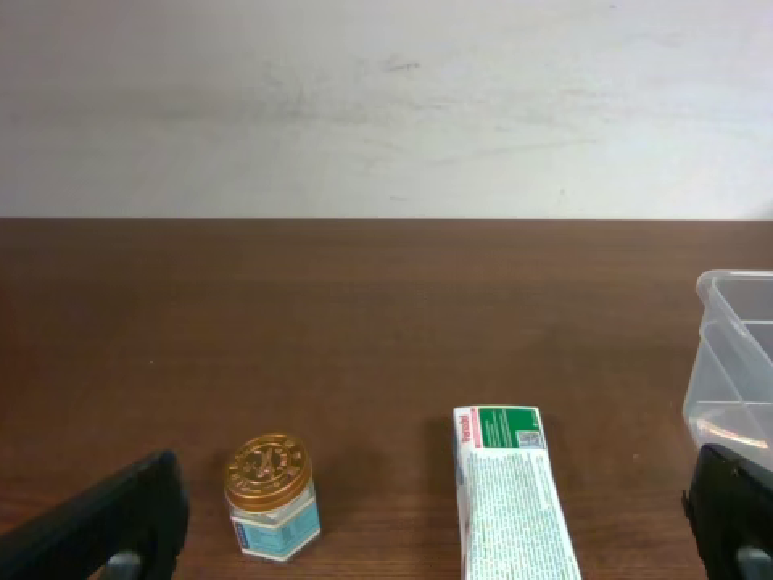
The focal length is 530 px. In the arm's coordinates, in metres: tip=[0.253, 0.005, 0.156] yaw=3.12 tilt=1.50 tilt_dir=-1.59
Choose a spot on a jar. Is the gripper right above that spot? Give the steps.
Jar: at (271, 493)
Going straight down, the gripper lands: below the image
Error right in the image ≈ -0.076 m
Error up in the image ≈ 0.093 m
Image right, in the arm's axes = (cos(yaw), sin(yaw)) = (cos(3.12), sin(3.12)) = (-1.000, 0.022)
Image up, in the arm's axes = (-sin(yaw), cos(yaw)) = (-0.022, -1.000)
Move = error right · image right + error up · image up = -0.076 · (-1.000, 0.022) + 0.093 · (-0.022, -1.000) = (0.074, -0.095) m
Goal = tip + move = (0.253, 0.005) + (0.074, -0.095) = (0.327, -0.090) m
Length of the move = √(0.074² + (-0.095)²) = 0.120 m
Lined up (within 0.02 m)? 0.120 ≥ 0.02, so no
